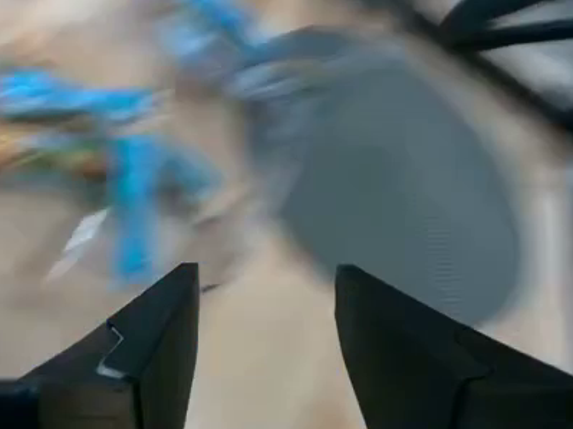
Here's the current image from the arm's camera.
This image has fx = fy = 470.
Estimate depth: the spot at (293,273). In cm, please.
The depth is 36.9 cm.

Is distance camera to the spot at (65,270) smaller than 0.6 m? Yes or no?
yes

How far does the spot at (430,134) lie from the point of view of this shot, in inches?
The depth is 20.7 in.

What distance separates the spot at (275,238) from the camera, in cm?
I'd say 37.6 cm.

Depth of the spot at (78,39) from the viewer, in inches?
14.7 in, roughly.

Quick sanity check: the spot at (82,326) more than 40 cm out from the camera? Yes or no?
no

